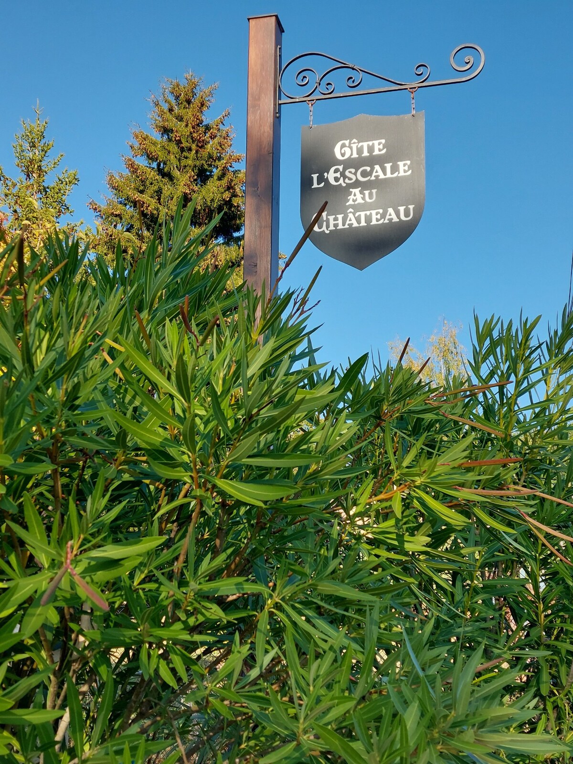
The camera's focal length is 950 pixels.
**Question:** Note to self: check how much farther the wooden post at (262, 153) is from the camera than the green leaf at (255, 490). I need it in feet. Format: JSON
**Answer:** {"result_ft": 5.7}

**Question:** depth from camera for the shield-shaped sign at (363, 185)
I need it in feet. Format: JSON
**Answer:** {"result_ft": 11.3}

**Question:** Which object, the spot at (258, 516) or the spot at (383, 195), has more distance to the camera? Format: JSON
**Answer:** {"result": "spot at (383, 195)"}

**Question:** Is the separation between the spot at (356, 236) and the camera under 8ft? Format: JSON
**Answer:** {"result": false}

